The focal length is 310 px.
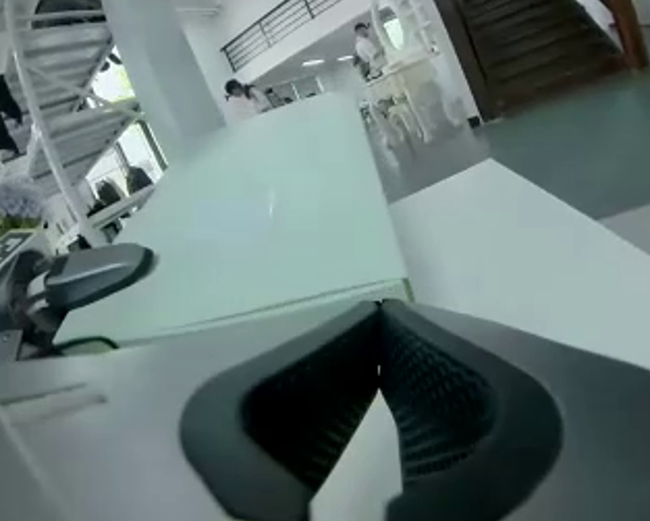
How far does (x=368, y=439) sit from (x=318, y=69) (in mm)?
7753

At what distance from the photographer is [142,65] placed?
1.10 meters

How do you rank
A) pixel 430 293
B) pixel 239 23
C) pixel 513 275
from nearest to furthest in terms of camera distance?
pixel 513 275 < pixel 430 293 < pixel 239 23

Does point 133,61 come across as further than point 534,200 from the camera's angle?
Yes

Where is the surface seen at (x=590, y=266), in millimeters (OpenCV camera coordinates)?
(225, 21, 220)

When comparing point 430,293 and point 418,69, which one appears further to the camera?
point 418,69

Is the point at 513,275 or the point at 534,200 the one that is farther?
the point at 534,200

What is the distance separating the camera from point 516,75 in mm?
2164

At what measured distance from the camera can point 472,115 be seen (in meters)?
2.27

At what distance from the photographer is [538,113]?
1.82 metres

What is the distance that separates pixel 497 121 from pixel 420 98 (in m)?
0.78

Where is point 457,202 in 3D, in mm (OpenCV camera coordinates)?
(203, -82, 449)

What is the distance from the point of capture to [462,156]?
6.493ft

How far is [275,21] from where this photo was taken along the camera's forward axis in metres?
5.82

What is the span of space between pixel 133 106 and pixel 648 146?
7.863 feet

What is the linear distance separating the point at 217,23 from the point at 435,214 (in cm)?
886.0

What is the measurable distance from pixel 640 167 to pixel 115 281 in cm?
155.2

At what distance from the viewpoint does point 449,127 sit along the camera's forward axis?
269.7 cm

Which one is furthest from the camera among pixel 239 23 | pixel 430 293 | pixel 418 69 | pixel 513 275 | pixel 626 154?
pixel 239 23

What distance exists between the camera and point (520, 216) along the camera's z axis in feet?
1.10

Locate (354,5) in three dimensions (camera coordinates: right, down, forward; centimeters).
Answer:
(40.3, -504.3, 489.0)

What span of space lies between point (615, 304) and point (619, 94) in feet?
7.54

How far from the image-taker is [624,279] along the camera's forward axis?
0.19 meters
